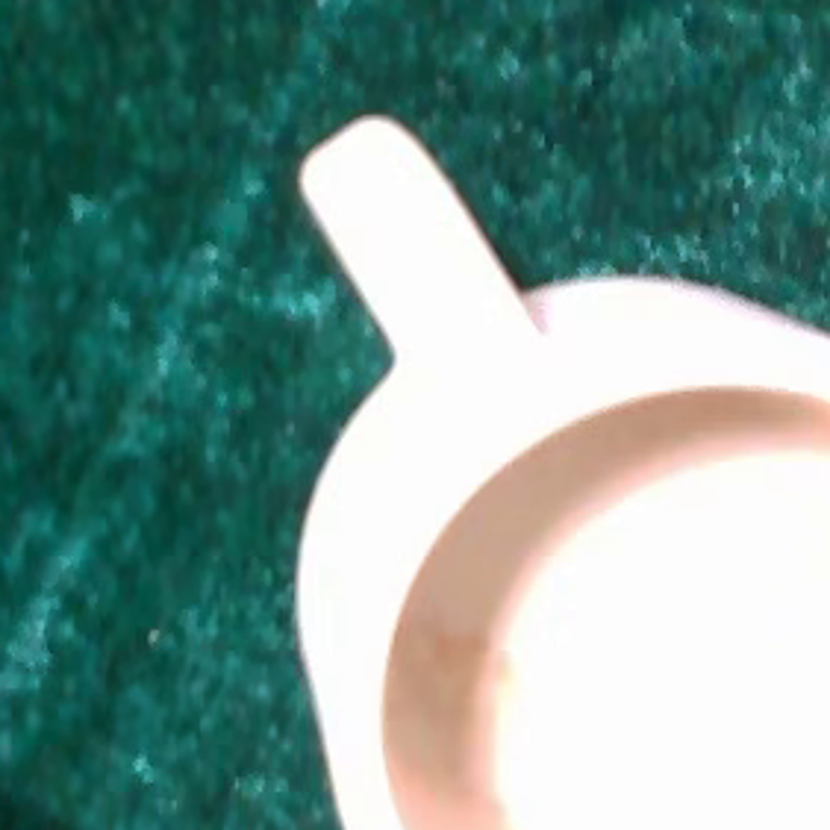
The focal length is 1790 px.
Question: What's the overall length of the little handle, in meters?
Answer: 0.020 m

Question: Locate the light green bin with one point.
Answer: not in view

